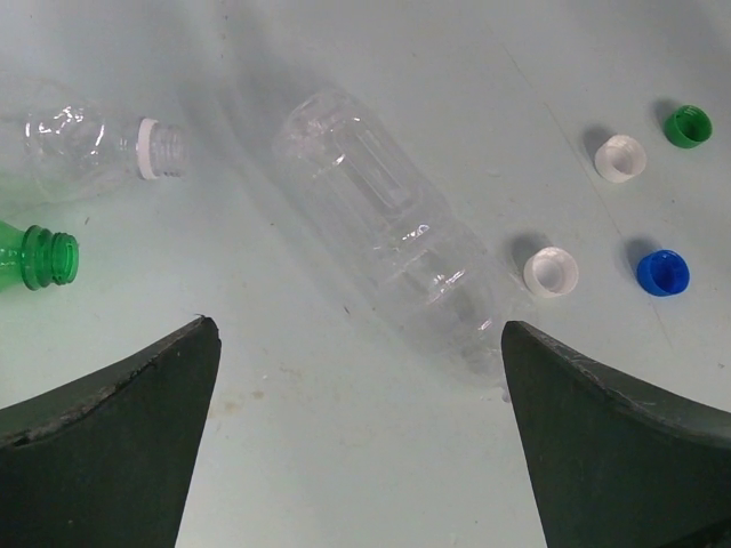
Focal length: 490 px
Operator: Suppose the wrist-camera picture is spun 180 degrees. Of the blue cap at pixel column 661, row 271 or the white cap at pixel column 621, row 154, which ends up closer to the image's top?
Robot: The blue cap
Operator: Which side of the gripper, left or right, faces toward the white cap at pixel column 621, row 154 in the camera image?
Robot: Right
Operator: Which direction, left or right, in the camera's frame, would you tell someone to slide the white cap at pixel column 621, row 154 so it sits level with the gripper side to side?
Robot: Left
